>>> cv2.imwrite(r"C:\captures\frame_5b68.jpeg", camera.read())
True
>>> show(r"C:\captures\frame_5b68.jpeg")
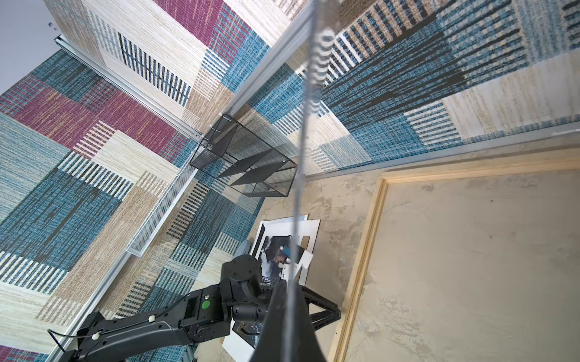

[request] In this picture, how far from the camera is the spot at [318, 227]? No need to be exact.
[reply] 613 mm
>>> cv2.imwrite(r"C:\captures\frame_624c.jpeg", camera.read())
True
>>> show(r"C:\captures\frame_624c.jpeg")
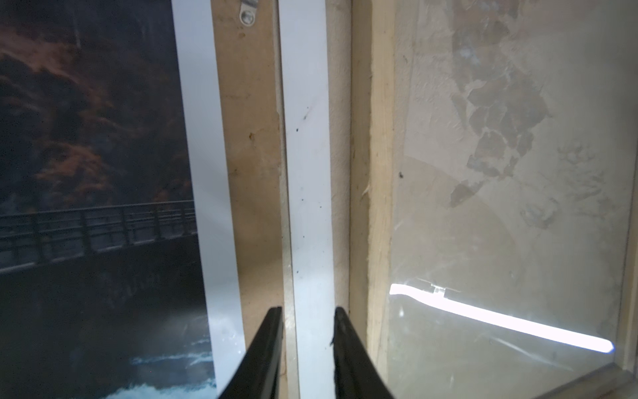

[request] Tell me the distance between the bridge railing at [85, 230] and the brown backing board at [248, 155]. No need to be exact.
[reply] 75 mm
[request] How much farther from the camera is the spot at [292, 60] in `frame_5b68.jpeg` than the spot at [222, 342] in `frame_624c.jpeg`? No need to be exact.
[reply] 327 mm
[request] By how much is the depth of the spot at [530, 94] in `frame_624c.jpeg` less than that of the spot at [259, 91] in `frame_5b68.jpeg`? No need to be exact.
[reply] 394 mm
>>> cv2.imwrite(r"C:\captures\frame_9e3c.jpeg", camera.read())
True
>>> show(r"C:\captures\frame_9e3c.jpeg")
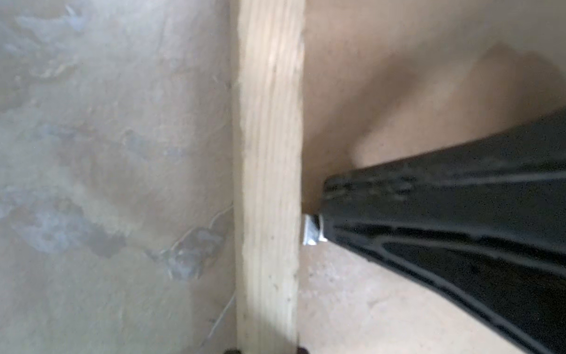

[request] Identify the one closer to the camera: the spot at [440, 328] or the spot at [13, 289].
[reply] the spot at [13, 289]
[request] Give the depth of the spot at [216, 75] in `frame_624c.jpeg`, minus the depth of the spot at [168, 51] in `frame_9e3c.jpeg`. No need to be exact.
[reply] 24 mm
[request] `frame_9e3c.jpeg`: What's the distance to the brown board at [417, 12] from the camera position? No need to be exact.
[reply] 92 mm
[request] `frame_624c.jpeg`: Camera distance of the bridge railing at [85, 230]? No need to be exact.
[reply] 95 mm
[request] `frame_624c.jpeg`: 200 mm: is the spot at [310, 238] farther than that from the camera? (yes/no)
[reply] no
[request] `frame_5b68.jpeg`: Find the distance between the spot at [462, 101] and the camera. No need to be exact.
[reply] 369 mm
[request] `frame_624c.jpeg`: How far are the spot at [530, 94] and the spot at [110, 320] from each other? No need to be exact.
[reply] 295 mm
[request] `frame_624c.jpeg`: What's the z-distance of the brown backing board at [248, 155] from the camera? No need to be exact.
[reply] 112 mm
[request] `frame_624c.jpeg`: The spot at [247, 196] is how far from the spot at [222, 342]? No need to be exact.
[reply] 71 mm
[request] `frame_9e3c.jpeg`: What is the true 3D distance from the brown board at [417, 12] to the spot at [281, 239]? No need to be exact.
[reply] 71 mm
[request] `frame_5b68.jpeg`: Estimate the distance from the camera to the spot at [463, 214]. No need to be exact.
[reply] 350 mm
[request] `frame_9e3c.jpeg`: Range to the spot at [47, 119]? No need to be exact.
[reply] 77 mm
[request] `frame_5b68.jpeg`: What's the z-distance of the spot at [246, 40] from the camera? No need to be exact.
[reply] 439 mm
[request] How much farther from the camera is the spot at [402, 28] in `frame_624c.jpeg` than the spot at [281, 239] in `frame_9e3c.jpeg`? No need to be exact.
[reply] 58 mm
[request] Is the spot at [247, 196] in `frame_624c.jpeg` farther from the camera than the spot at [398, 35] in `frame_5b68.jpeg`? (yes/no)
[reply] no
